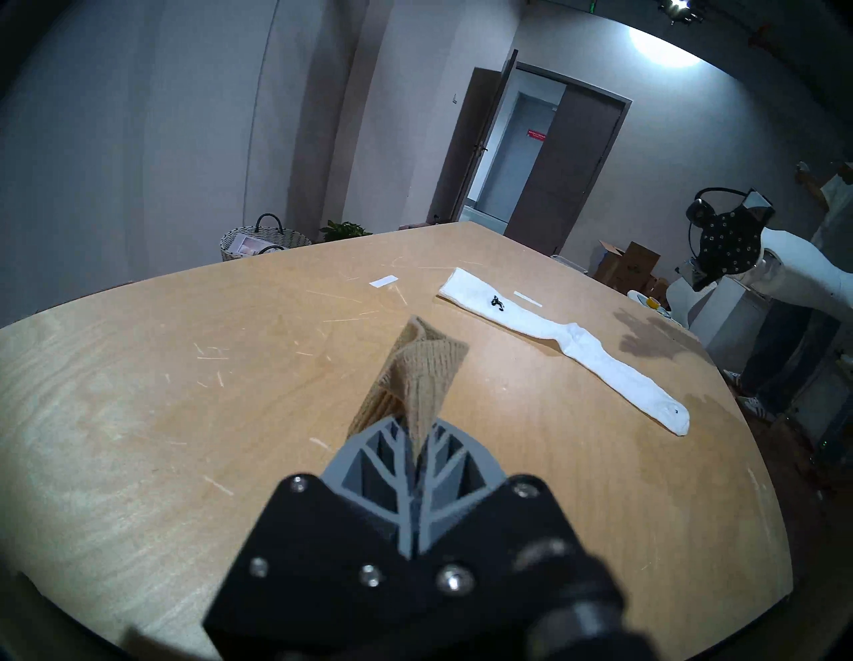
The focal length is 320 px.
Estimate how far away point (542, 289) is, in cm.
52.7
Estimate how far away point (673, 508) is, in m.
0.20
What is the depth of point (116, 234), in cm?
115.7
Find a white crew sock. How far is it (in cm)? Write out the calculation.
Position in the image: (594, 355)
Endpoints: (450, 276), (689, 416)
Apparent size = √((689 - 450)² + (416 - 276)²) = 277 px
Real size ≈ 29.6 cm
Distance from the camera = focal length × real size / apparent size = 320 × 29.6 / 277 = 34.2 cm
